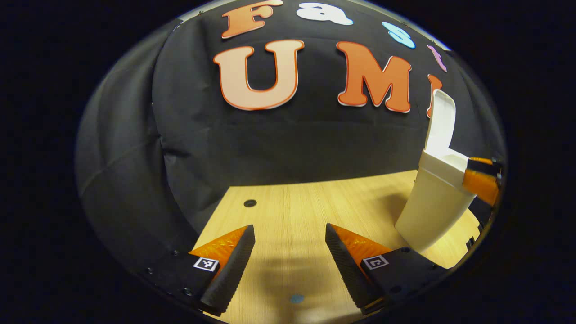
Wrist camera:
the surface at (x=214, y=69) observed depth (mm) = 356
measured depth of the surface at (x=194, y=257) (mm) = 64
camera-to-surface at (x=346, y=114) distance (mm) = 449
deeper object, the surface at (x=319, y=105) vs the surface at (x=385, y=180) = surface at (x=385, y=180)
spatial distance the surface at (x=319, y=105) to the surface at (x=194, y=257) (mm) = 504
